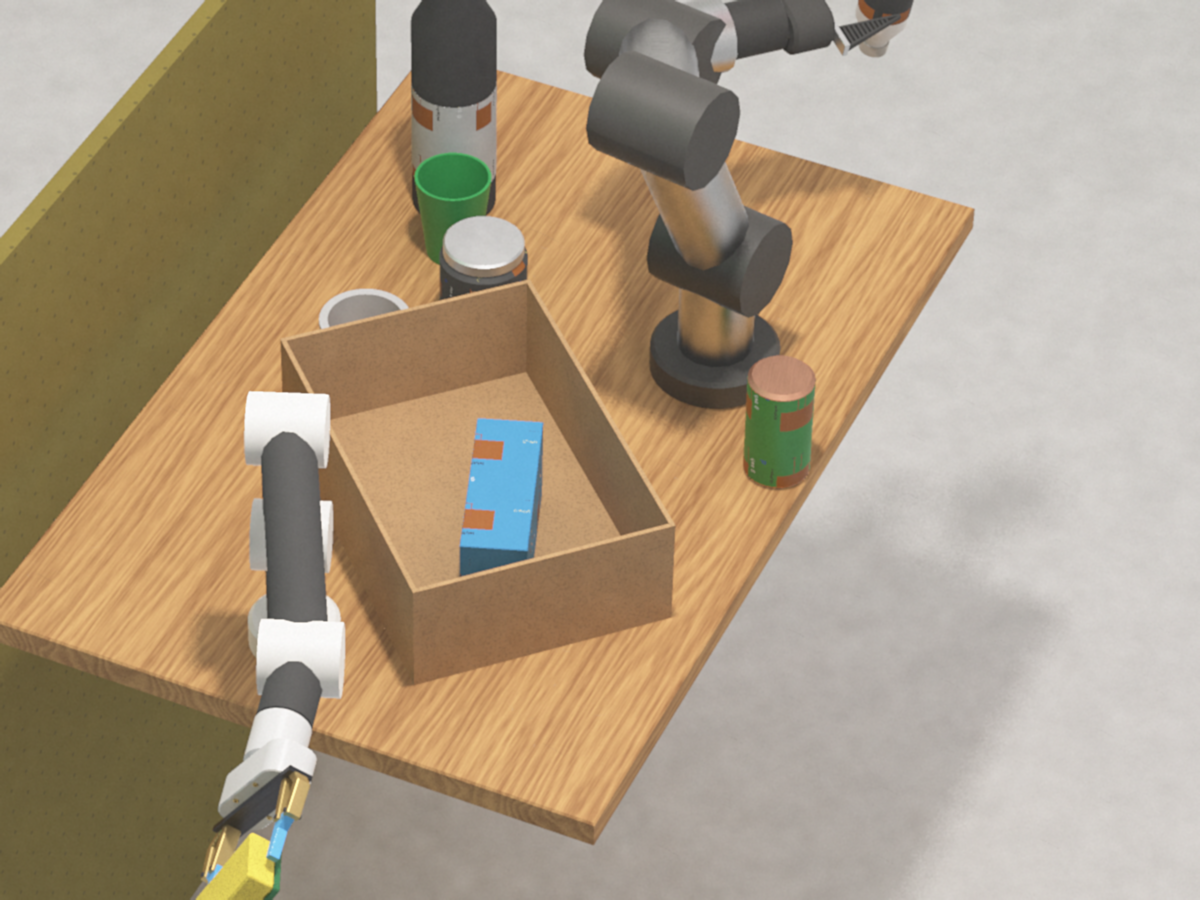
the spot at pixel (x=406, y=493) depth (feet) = 14.8
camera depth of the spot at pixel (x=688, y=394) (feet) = 15.1
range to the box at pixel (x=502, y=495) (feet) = 14.4
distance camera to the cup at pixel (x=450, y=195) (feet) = 15.7
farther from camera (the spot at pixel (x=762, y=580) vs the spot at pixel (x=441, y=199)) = spot at pixel (x=762, y=580)
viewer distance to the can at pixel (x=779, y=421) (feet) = 14.7
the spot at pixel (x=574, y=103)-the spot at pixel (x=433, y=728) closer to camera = spot at pixel (x=433, y=728)
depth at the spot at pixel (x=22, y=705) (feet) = 15.5
